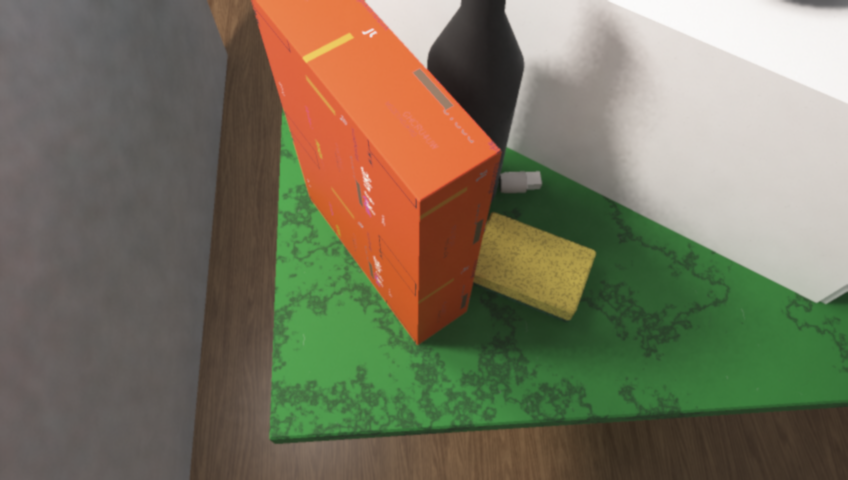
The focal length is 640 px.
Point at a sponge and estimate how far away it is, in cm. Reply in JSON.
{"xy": [532, 267], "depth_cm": 59.3}
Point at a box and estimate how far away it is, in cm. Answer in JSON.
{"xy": [383, 154], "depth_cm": 35.7}
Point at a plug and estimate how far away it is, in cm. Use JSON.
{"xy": [519, 181], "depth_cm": 64.4}
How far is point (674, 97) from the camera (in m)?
0.506
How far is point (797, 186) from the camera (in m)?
0.510
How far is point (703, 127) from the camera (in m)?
0.515
